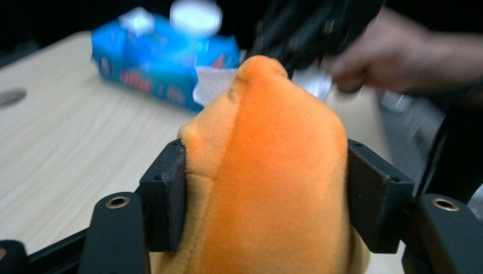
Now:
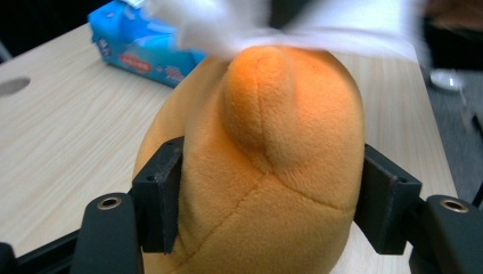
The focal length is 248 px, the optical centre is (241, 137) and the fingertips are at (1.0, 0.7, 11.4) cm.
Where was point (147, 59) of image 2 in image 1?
[148, 78]
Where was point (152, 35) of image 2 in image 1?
[155, 57]
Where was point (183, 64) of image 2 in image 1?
[183, 83]
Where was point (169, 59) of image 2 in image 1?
[170, 78]
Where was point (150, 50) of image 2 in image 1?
[152, 69]
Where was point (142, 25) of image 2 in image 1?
[145, 47]
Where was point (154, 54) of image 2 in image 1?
[155, 73]
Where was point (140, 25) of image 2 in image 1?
[143, 47]
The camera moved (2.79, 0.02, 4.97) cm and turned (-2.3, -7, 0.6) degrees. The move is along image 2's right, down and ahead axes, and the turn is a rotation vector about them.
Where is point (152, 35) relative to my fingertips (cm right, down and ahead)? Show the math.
Match in image 1: (155, 57)
Lens distortion: small
Corrected for the turn = (155, 57) rotated by (2.3, 7, -0.6) degrees = (186, 50)
Parallax in x = 186 - 152 = 34 px
Pixels from centre = 186 - 241 = -55 px
Depth = (focal length · move right - pixels from centre · move ahead) / parallax = (248 · 2.79 - (-55) · 4.97) / 34 = (691.92 - (-273.35)) / 34 = 965.27 / 34 = 28.4 cm
Right of the camera = (x - centre x) · depth / focal length = (152 - 241) · 28.4 / 248 = -10.2 cm
Down from the camera = (y - centre y) · depth / focal length = (35 - 137) · 28.4 / 248 = -11.7 cm
Offset = (right, down, depth) - fingertips = (-10.2, -11.7, 28.4) - (1.0, 0.7, 11.4) = (-11.2, -12.4, 17.0) cm
If I closed now, would that point be between the fingertips? no
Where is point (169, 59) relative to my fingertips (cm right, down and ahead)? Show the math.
Match in image 1: (170, 78)
Lens distortion: small
Corrected for the turn = (170, 78) rotated by (2.3, 7, -0.6) degrees = (201, 70)
Parallax in x = 201 - 169 = 32 px
Pixels from centre = 201 - 241 = -40 px
Depth = (focal length · move right - pixels from centre · move ahead) / parallax = (248 · 2.79 - (-40) · 4.97) / 32 = (691.92 - (-198.8)) / 32 = 890.72 / 32 = 27.8 cm
Right of the camera = (x - centre x) · depth / focal length = (169 - 241) · 27.8 / 248 = -8.1 cm
Down from the camera = (y - centre y) · depth / focal length = (59 - 137) · 27.8 / 248 = -8.7 cm
Offset = (right, down, depth) - fingertips = (-8.1, -8.7, 27.8) - (1.0, 0.7, 11.4) = (-9.1, -9.4, 16.4) cm
If I closed now, would that point be between the fingertips? no
